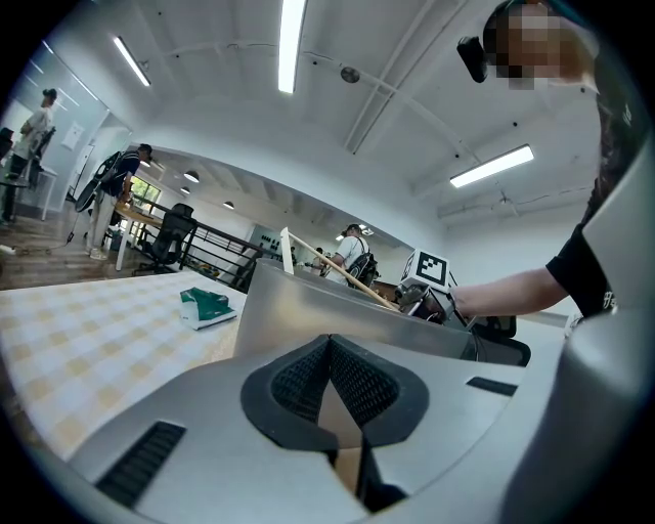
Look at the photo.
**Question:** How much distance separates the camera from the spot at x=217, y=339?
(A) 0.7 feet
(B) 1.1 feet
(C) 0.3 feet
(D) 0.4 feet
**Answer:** B

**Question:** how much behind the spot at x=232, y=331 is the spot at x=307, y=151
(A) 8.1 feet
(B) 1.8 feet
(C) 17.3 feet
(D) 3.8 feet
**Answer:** A

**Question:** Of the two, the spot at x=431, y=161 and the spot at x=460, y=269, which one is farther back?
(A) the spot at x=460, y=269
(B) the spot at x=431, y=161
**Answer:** A

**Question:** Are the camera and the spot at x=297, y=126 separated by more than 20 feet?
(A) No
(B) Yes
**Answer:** A

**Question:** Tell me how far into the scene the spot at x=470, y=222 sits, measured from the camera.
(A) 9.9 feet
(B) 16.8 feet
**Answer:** A

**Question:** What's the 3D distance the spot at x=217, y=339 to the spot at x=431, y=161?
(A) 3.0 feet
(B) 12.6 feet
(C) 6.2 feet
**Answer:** B

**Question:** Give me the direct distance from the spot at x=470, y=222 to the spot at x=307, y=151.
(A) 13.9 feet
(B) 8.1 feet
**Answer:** A

